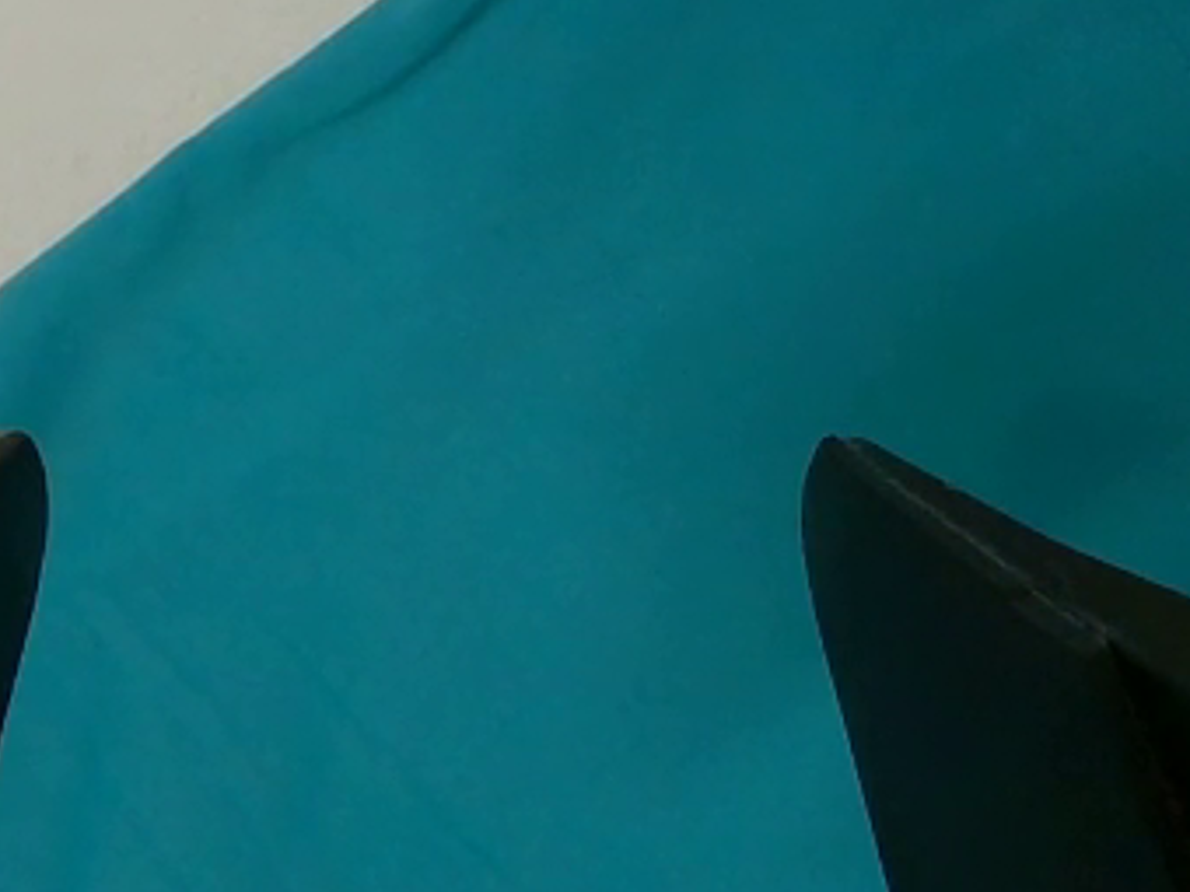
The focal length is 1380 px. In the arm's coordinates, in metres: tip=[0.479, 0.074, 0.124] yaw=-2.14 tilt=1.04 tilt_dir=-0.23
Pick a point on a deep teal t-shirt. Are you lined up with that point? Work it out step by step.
Deep teal t-shirt: at (855, 99)
Going straight down, the gripper lands at: (723, 421)
Error right in the image ≈ 0.025 m
Error up in the image ≈ 0.056 m
Image right, in the arm's axes = (cos(yaw), sin(yaw)) = (cos(-2.14), sin(-2.14)) = (-0.539, -0.842)
Image up, in the arm's axes = (-sin(yaw), cos(yaw)) = (0.842, -0.539)
Move = error right × image right + error up × image up = 0.025 × (-0.539, -0.842) + 0.056 × (0.842, -0.539) = (0.034, -0.051) m
Target = tip + move = (0.479, 0.074) + (0.034, -0.051) = (0.513, 0.023) m
Length of the move = √(0.034² + (-0.051)²) = 0.061 m
Lined up (within 0.02 m)? 0.061 ≥ 0.02, so no
